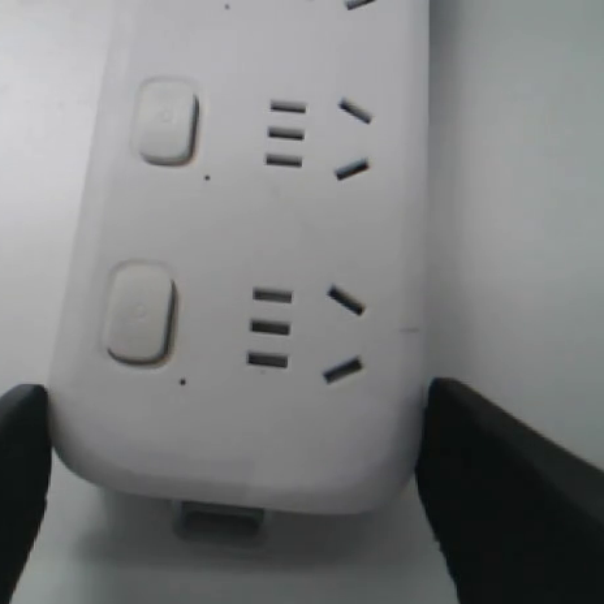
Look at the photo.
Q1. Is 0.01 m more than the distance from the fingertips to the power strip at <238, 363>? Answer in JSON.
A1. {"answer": false}

